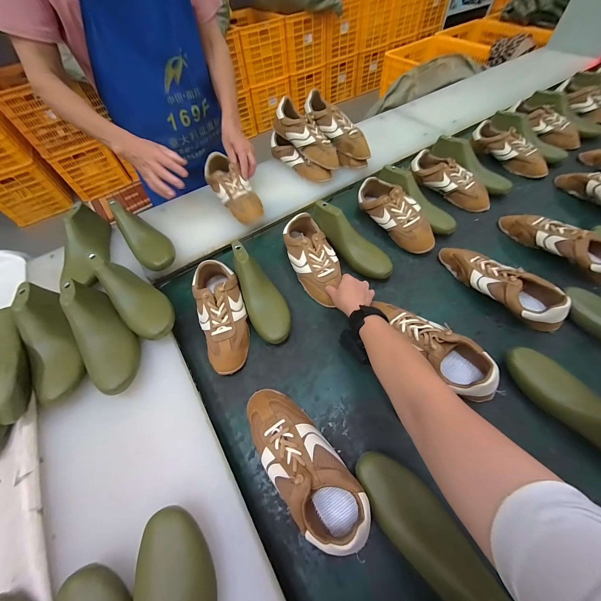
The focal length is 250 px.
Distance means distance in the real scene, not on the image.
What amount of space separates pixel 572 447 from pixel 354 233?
1.745 ft

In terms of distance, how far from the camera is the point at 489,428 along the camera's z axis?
23.0 centimetres

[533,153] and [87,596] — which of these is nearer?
[87,596]

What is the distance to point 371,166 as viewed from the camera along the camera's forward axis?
0.795 metres

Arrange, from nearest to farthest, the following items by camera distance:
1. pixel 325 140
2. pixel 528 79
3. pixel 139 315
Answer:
pixel 139 315
pixel 325 140
pixel 528 79

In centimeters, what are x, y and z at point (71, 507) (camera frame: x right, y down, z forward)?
(-32.1, 29.1, 35.5)

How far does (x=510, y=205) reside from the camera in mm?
722

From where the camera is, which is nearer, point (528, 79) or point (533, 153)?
point (533, 153)

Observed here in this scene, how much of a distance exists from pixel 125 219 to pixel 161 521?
594 mm

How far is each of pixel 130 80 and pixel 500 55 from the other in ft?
5.685

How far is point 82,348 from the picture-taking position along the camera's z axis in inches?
17.67

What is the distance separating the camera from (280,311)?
0.532 meters

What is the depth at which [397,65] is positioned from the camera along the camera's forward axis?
1.352 m

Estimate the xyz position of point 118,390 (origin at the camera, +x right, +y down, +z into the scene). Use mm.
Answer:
(-303, 151, 421)

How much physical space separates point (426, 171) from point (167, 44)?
72.1 centimetres

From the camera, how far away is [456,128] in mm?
858

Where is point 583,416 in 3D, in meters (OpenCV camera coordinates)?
(0.430, 0.177, 0.385)

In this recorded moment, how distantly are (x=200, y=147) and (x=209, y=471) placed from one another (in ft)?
2.785

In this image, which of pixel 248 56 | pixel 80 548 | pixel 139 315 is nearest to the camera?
pixel 80 548

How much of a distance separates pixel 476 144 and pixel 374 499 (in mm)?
1006

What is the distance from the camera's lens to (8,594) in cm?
30.1

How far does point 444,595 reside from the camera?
0.304 metres

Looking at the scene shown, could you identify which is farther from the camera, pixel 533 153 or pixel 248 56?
pixel 248 56
